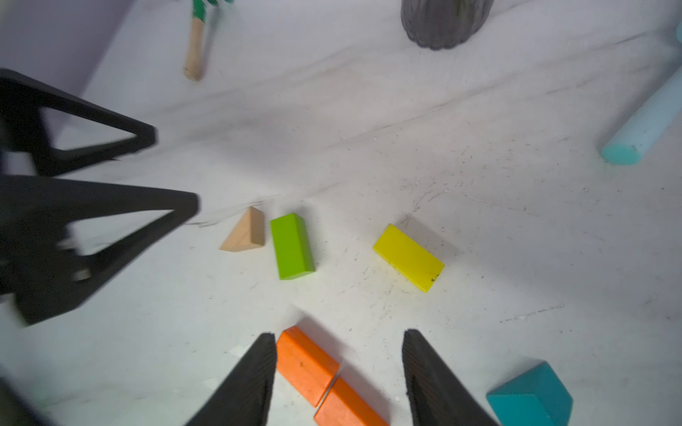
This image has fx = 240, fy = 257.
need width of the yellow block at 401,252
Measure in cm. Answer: 2.9
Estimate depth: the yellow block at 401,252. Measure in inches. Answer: 8.8
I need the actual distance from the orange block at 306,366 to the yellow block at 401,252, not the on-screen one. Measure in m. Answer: 0.130
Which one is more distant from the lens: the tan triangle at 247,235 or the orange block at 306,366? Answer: tan triangle
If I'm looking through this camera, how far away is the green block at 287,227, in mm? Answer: 253
